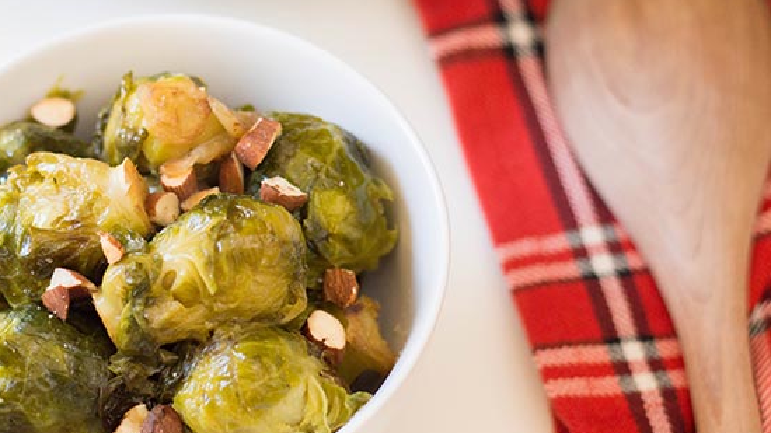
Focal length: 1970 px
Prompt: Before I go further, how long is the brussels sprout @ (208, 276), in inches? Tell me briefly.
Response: Roughly 1.8 inches at its longest.

